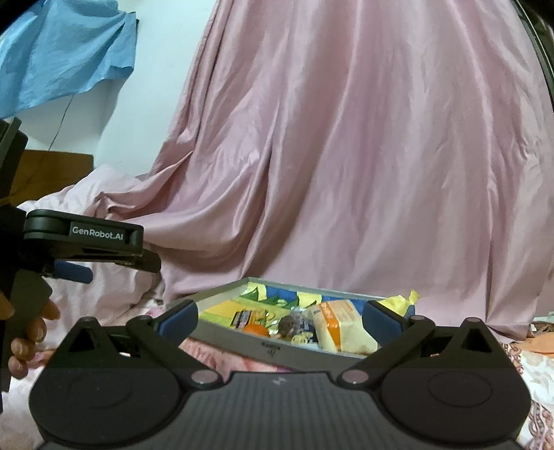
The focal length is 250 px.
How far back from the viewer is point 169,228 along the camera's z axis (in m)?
0.464

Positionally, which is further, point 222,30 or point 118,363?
point 222,30

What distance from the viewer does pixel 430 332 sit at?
0.074 m

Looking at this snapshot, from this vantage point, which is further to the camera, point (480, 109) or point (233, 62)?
point (233, 62)

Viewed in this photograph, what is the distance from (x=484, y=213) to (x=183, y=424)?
67.6 centimetres

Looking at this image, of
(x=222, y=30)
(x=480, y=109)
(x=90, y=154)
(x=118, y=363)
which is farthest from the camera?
(x=90, y=154)

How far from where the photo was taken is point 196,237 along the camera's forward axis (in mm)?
492

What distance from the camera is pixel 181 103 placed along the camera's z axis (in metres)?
0.558

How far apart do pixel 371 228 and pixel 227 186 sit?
1.059 feet

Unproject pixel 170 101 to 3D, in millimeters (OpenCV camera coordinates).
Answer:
(-455, -578, 886)

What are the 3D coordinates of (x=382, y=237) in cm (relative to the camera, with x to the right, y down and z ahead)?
(21.8, -0.5, 51.6)

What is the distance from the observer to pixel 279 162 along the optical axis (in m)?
0.519

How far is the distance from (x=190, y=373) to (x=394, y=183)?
53.0cm

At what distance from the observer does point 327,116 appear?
1.928ft

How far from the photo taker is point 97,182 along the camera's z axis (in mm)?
684

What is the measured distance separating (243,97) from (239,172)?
8.97 inches

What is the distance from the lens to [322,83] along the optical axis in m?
0.534

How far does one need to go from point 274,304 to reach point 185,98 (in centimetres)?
54.8

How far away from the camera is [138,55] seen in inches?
39.06

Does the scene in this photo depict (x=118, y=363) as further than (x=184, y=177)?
No

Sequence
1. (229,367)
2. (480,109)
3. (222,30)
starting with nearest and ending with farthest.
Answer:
(229,367) → (480,109) → (222,30)

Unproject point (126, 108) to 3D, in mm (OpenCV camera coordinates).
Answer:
(-798, -683, 1029)

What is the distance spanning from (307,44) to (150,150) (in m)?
0.774
